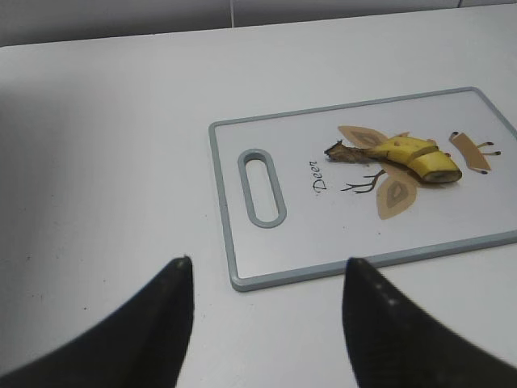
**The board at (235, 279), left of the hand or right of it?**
left

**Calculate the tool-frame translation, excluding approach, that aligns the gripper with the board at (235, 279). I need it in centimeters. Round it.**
left: 3, down: 14

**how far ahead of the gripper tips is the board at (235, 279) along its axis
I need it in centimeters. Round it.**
21

